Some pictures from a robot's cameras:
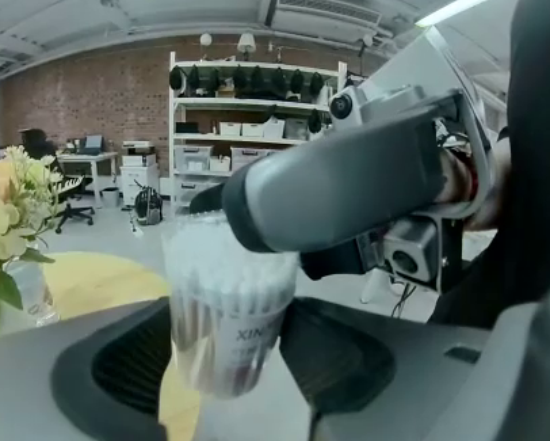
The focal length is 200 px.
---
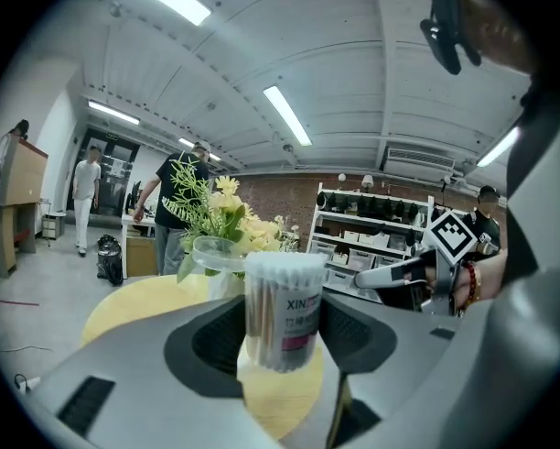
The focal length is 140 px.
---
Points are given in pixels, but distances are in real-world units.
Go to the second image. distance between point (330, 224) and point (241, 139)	9.5 ft
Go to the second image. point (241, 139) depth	9.9 ft
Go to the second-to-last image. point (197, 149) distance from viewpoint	6.8 ft
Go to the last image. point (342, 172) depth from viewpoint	9.6 ft
